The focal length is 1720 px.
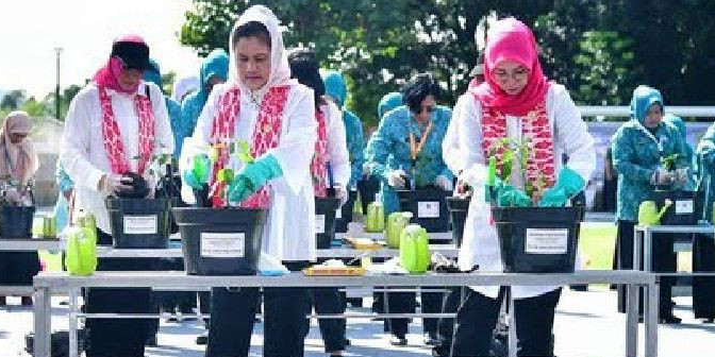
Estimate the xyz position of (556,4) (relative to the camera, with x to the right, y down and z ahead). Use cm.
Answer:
(472, -412, 4069)

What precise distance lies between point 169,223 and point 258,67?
1.55 metres

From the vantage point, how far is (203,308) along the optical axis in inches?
443

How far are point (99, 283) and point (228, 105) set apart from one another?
1.09 metres

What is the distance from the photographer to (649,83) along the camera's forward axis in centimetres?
4044

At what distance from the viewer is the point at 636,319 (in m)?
6.75

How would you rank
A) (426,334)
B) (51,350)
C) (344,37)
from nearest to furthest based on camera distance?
(51,350) < (426,334) < (344,37)

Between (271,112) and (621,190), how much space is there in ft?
21.3

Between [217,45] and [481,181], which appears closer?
[481,181]

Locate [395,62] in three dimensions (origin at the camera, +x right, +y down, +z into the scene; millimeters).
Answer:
(940, -2900, 42735)

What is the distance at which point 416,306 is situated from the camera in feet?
41.9

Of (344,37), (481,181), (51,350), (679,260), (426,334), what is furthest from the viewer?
(344,37)

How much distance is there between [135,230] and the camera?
7.84 meters

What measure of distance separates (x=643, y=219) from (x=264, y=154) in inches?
241

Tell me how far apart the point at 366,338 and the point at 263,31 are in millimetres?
5137

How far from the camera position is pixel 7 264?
13.9 metres

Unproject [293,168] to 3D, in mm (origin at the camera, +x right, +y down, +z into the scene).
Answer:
(-247, -39, 6591)

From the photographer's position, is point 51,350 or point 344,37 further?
point 344,37

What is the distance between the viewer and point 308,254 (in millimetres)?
6904

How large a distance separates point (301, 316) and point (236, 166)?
25.3 inches

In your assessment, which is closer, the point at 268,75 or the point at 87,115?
the point at 268,75

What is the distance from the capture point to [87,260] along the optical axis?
241 inches

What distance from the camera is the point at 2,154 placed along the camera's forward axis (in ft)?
45.7
